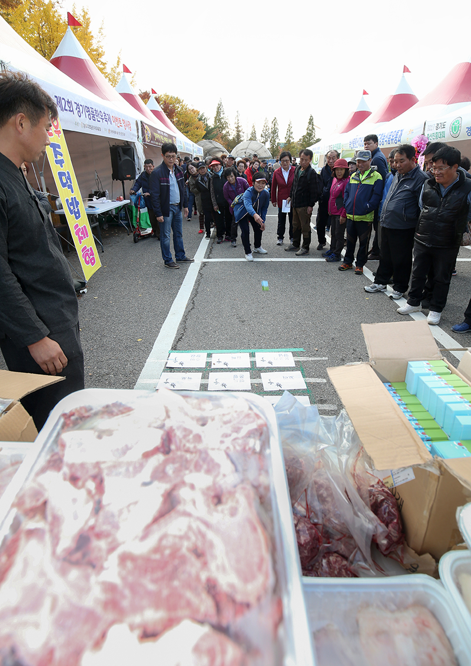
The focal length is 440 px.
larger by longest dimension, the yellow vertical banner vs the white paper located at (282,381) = yellow vertical banner
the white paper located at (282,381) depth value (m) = 3.24
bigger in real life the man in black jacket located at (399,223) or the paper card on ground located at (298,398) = man in black jacket
